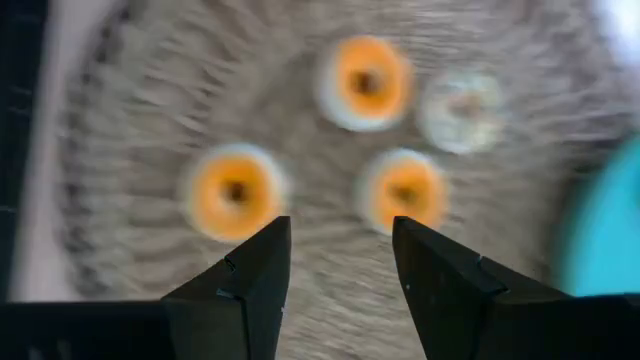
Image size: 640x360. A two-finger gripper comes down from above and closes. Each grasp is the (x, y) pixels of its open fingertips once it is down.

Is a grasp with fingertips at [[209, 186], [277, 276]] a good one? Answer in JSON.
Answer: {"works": false, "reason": "finger_hits_object"}

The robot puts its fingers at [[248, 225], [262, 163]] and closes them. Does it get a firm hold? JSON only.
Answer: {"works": false, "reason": "too_narrow"}

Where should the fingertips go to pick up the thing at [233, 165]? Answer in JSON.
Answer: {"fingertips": [[170, 187], [297, 191]]}

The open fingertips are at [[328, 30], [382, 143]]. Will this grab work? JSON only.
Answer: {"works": true}

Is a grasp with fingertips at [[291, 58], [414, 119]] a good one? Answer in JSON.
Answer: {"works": true}

